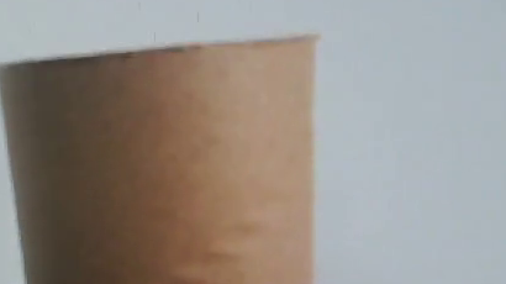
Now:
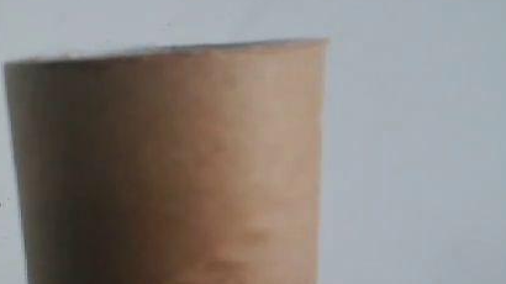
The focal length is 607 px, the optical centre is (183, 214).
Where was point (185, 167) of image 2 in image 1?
moved
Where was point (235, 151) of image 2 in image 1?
moved
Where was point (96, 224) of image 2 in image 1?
moved
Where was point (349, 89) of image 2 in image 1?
out of view
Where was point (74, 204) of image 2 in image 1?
moved
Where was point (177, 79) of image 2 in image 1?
moved
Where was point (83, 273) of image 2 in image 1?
moved
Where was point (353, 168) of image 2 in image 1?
out of view
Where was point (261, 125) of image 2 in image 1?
moved
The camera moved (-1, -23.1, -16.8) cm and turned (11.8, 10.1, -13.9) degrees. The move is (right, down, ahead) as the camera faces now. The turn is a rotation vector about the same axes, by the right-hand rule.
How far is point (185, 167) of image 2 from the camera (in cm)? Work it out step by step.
Same point in image 1: it moved, so can't triangulate
Estimated depth ~ 8.4 cm
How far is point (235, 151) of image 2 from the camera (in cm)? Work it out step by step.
Same point in image 1: it moved, so can't triangulate
Estimated depth ~ 8.5 cm
